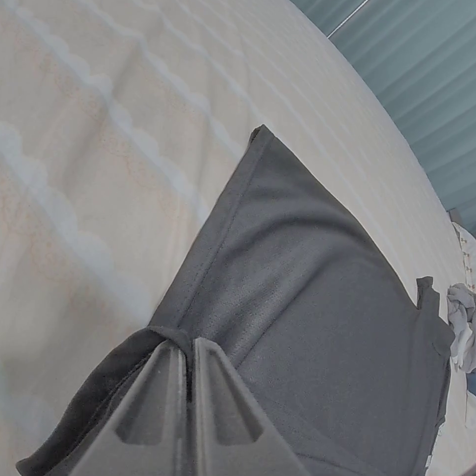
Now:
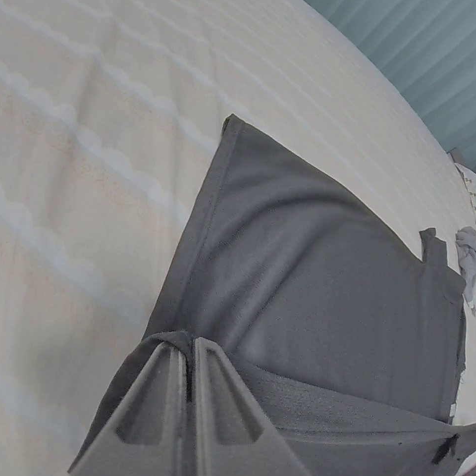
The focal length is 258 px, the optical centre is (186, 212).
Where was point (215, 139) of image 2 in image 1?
[242, 146]
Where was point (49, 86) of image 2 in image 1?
[89, 56]
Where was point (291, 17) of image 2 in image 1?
[321, 54]
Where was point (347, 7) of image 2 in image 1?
[371, 58]
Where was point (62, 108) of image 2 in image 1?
[99, 79]
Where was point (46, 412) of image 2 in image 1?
[17, 399]
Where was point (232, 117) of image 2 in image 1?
[262, 127]
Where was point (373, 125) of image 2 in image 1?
[384, 169]
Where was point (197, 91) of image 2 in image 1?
[231, 98]
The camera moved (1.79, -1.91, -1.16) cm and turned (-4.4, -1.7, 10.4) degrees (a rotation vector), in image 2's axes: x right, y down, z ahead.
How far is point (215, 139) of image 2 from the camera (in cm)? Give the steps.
Same point in image 1: (242, 146)
Lens distortion: small
Without the rotation = (242, 146) rotated by (4.4, 1.7, -10.4) degrees = (236, 114)
Disparity in y = 114 - 139 = -25 px
Pixels from centre = 114 - 212 = -98 px
Depth = (focal length × move down - pixels from centre × move ahead) / disparity = (258 × (-1.91) - (-98) × (-1.16)) / (-25) = (-492.78 - 113.68) / (-25) = -606.46 / (-25) = 24.3 cm
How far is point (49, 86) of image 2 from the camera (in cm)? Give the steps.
Same point in image 1: (89, 56)
Lens distortion: too large to triangulate
Depth by eye ≈ 18.7 cm
